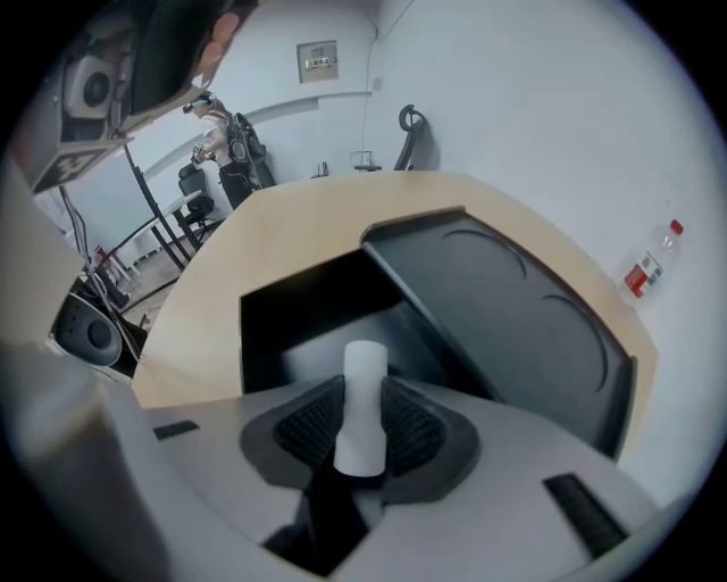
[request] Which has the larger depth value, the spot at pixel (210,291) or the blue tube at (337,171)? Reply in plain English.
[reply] This image doesn't seem to have a blue tube in it.
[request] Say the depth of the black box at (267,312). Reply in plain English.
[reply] The range from the camera to the black box at (267,312) is 14.8 centimeters.
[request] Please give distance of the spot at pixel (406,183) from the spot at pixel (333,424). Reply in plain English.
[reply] From the spot at pixel (406,183) to the spot at pixel (333,424) it is 62.5 centimeters.
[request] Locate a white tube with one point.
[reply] (364,388)
